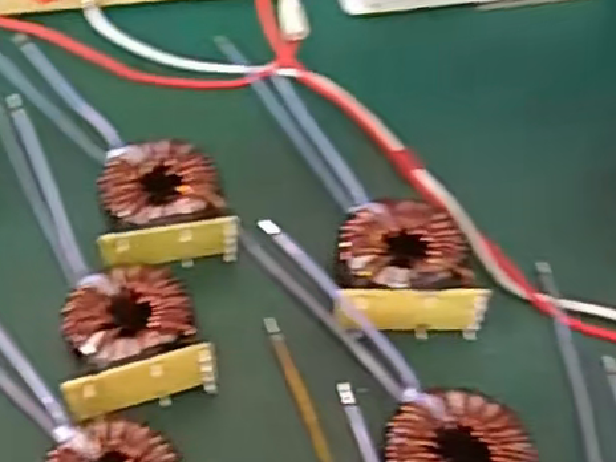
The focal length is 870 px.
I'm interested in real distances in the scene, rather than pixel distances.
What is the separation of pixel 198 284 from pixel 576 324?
0.695 feet

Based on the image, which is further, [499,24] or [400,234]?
[499,24]

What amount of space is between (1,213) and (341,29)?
286 millimetres

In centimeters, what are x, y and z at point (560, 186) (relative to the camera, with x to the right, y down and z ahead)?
(15.9, -2.7, 59.8)

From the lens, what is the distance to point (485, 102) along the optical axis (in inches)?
25.48

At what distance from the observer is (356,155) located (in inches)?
22.46

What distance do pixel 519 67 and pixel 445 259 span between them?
22.4 centimetres

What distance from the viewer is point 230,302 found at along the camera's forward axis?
507 mm

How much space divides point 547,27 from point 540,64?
0.031 metres

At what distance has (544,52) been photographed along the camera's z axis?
25.96 inches

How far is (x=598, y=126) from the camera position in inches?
24.50

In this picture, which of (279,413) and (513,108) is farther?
(513,108)

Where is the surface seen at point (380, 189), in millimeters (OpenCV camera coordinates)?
(43, -25, 563)

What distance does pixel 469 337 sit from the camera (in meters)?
0.493

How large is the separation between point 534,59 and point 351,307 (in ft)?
0.928

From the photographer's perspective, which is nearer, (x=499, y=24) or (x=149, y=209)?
(x=149, y=209)

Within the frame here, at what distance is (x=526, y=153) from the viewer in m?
0.619

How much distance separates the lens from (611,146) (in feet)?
2.004

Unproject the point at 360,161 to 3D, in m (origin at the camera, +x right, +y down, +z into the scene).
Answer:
(0.031, -0.043, 0.569)

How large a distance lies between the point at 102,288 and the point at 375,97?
27.1 cm

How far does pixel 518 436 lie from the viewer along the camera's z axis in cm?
42.7
